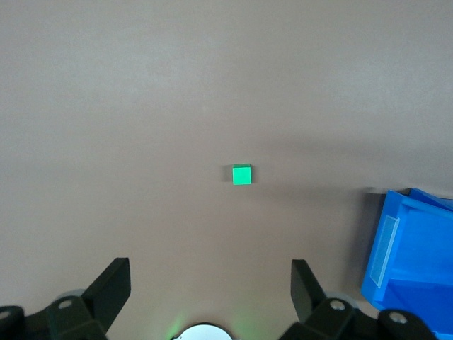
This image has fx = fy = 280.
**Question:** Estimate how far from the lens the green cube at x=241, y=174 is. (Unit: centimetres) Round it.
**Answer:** 52 centimetres.

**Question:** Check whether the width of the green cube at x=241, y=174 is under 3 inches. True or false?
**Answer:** True.

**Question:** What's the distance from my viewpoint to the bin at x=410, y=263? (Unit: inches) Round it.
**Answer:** 22 inches.

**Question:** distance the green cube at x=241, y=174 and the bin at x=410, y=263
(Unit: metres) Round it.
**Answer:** 0.40 metres.

